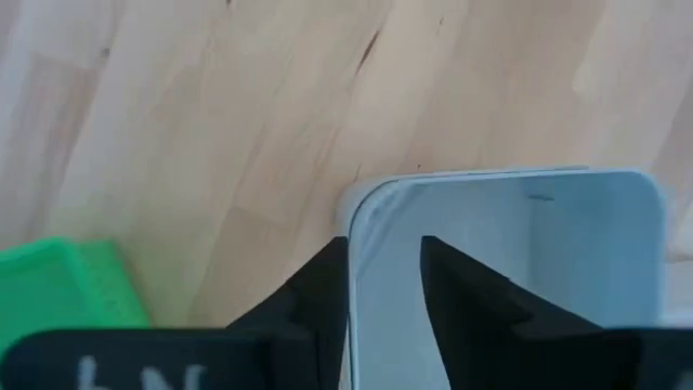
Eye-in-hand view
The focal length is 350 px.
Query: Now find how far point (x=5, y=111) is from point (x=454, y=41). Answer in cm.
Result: 27.0 cm.
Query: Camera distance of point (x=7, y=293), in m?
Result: 0.188 m.
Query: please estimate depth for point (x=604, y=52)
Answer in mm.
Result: 257 mm.
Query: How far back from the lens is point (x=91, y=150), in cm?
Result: 20.1 cm.
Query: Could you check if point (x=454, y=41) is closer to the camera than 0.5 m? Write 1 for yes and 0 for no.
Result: 1
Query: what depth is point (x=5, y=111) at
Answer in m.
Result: 0.191 m.
